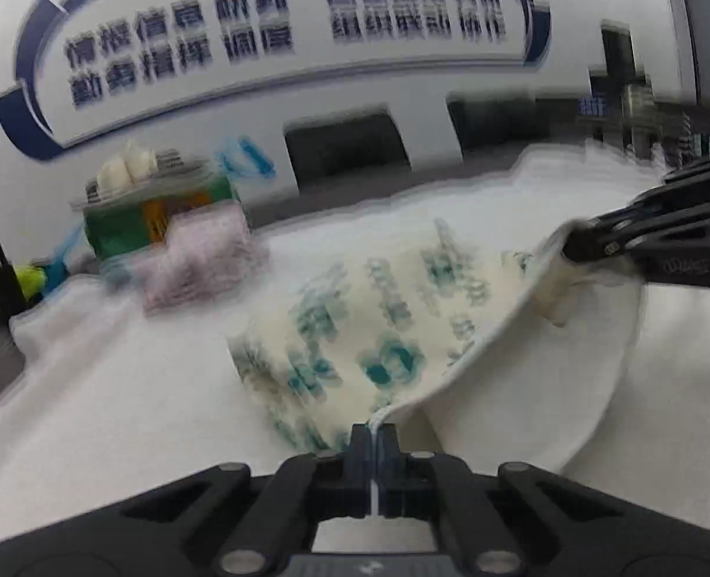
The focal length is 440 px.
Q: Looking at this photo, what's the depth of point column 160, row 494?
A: 0.078 m.
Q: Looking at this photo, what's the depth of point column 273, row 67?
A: 2.416 m.
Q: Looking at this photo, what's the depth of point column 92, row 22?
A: 1.937 m.
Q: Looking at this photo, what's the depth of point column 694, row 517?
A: 0.136 m.
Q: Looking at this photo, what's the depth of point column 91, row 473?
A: 0.248 m.
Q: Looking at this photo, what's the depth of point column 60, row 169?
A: 2.102 m.
